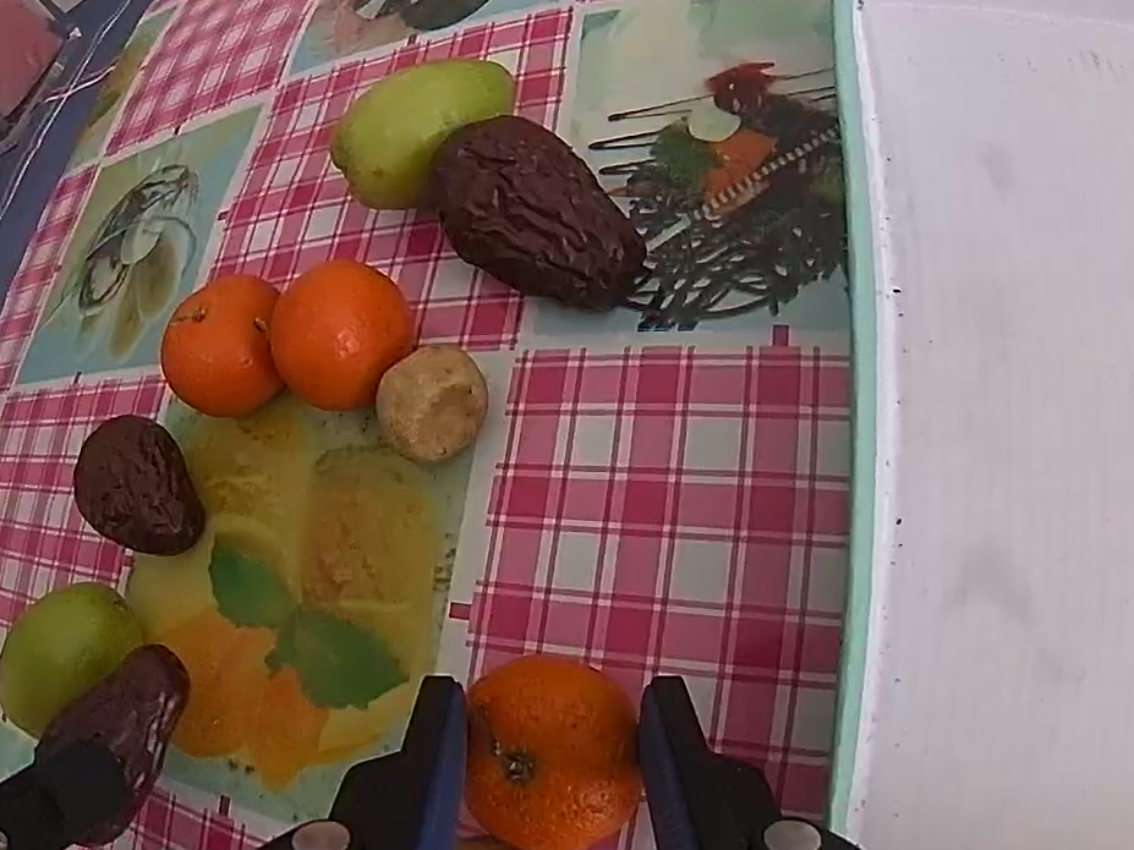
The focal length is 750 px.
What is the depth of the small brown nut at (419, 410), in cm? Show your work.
Real span ≈ 2.4 cm
Edges: (382, 429), (484, 378)
Span in the image = √((484 − 382)² + (429 − 378)²) = 114 px
Distance = focal length × real span ÷ span in the image = 750 × 2.4 ÷ 114 = 15.8 cm
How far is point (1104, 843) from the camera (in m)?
0.099
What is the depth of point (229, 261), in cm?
22.6
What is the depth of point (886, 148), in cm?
14.6
